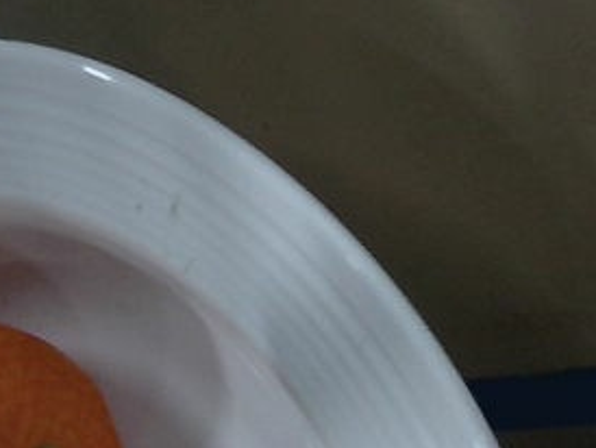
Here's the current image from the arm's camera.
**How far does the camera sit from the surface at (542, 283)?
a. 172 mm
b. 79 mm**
a

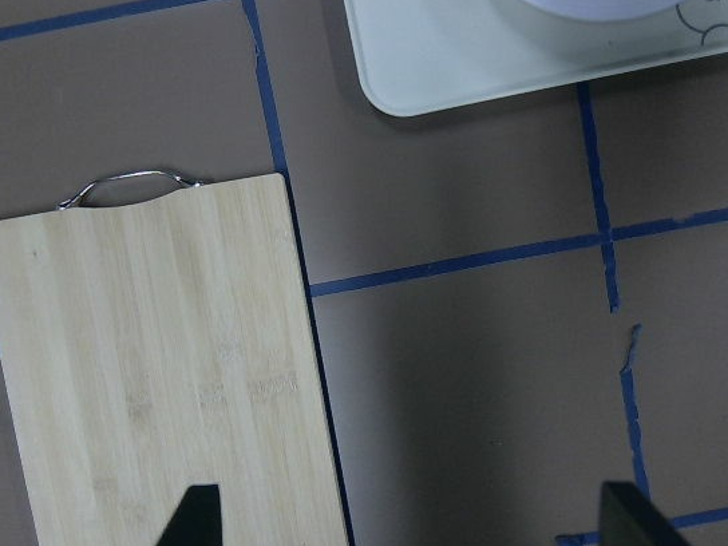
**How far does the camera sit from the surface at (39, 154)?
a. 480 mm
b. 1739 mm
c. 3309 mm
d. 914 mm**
a

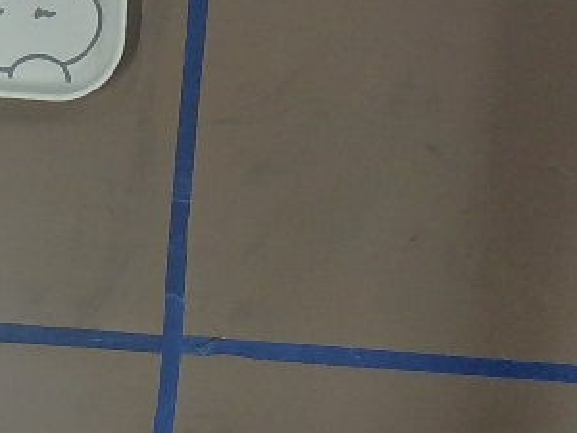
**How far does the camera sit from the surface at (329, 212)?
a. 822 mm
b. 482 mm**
b

